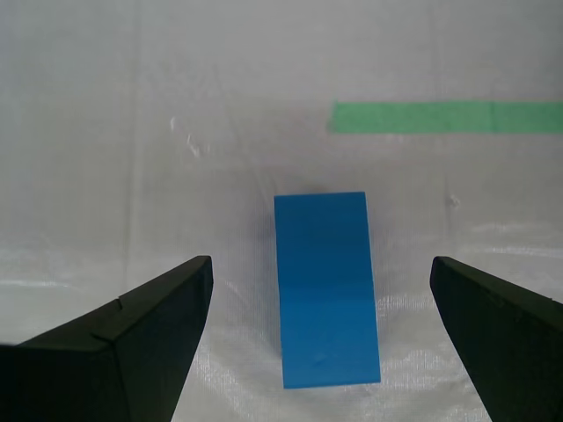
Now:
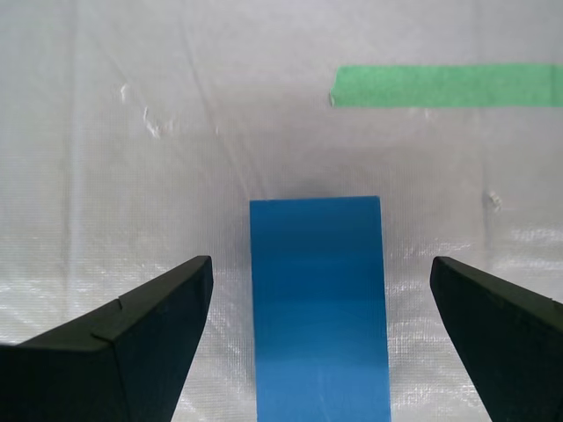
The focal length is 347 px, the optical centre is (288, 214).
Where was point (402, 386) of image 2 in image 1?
[389, 346]
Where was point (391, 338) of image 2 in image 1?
[378, 309]
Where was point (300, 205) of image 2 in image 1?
[310, 198]
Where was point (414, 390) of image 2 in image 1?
[399, 350]
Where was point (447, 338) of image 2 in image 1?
[423, 308]
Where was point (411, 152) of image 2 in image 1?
[390, 166]
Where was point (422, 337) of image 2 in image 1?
[404, 305]
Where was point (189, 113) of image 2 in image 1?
[222, 138]
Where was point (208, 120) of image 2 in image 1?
[237, 143]
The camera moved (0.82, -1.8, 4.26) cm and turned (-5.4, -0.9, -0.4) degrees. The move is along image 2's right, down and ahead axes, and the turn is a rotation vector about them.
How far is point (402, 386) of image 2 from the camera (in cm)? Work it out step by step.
In image 1: (389, 346)
Lens distortion: small
With the camera's turn undone = (389, 346) rotated by (5.4, 0.9, 0.4) degrees = (391, 311)
Shift in y = 311 - 386 = -75 px
Pixels from centre = 311 - 214 = 97 px
Depth = (focal length × move down - pixels from centre × move ahead) / shift = (347 × (-1.8) - 97 × 4.26) / (-75) = (-624.6 - 413.22) / (-75) = -1037.82 / (-75) = 13.8 cm
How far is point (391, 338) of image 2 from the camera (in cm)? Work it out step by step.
In image 1: (378, 309)
Lens distortion: small
With the camera's turn undone = (378, 309) rotated by (5.4, 0.9, 0.4) degrees = (381, 276)
Shift in y = 276 - 338 = -62 px
Pixels from centre = 276 - 214 = 62 px
Depth = (focal length × move down - pixels from centre × move ahead) / shift = (347 × (-1.8) - 62 × 4.26) / (-62) = (-624.6 - 264.12) / (-62) = -888.72 / (-62) = 14.3 cm
